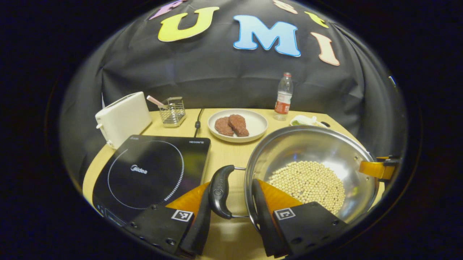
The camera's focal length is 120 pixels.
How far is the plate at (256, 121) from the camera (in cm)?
43.1
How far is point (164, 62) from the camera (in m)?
0.395
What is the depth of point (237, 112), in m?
0.477
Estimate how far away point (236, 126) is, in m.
0.382
